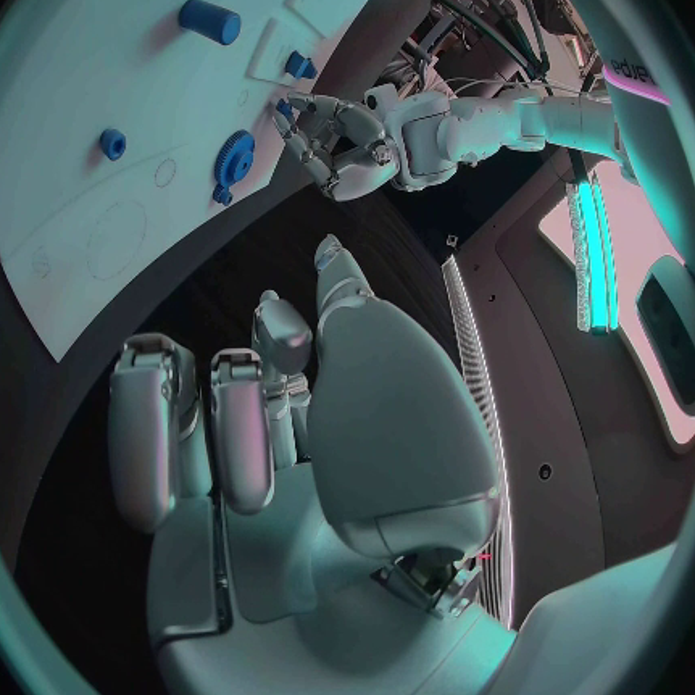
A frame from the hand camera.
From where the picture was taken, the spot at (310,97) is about 18.4 cm away.
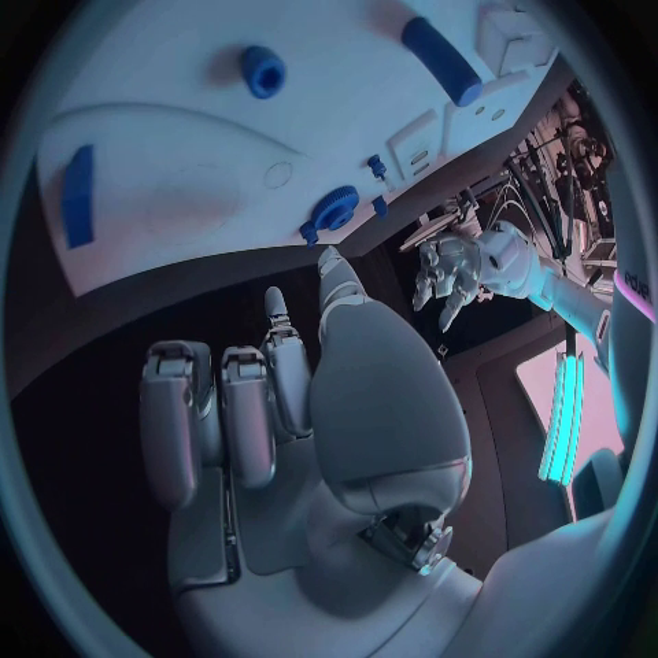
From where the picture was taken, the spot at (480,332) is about 210.8 cm away.
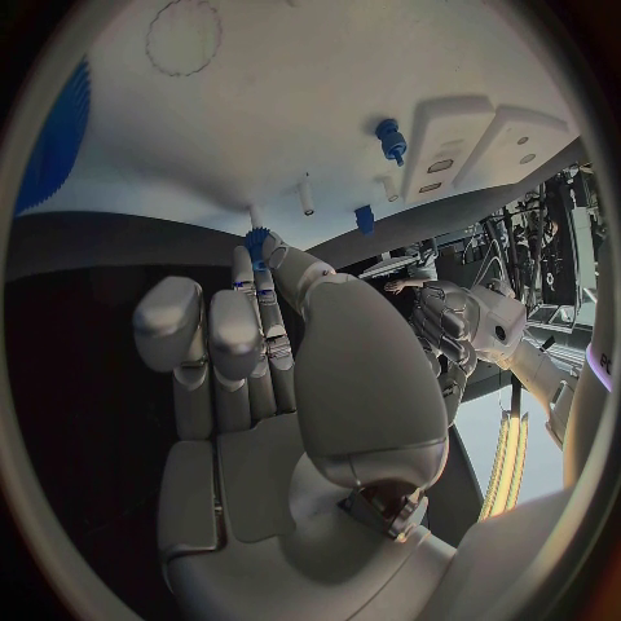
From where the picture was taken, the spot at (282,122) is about 6.3 cm away.
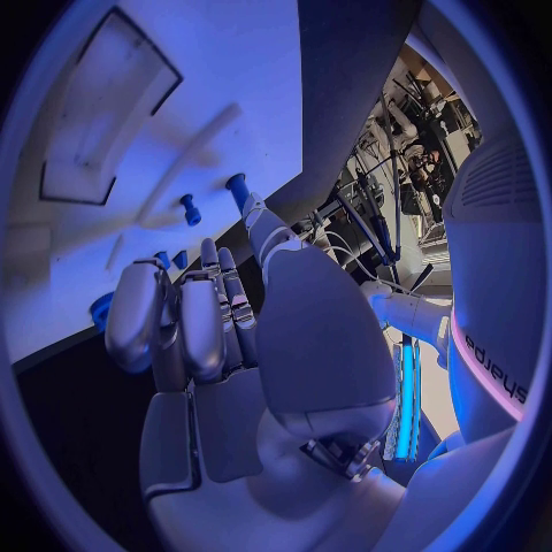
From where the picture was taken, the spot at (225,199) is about 16.3 cm away.
